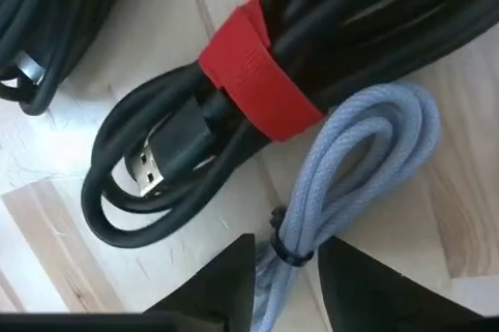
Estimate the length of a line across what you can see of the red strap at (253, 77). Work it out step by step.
True size ≈ 3.2 cm
Edges: (223, 23), (287, 138)
Size in pixels = √((287 - 223)² + (138 - 23)²) = 132 px
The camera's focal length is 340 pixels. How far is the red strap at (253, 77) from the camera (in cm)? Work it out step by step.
Distance = focal length × true size / size in pixels = 340 × 3.2 / 132 = 8.2 cm
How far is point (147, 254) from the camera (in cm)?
14.2
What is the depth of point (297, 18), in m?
0.077
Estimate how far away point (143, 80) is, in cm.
11.2
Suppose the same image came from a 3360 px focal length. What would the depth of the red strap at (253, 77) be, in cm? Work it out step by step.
Distance = focal length × true size / size in pixels = 3360 × 3.2 / 132 = 81.5 cm
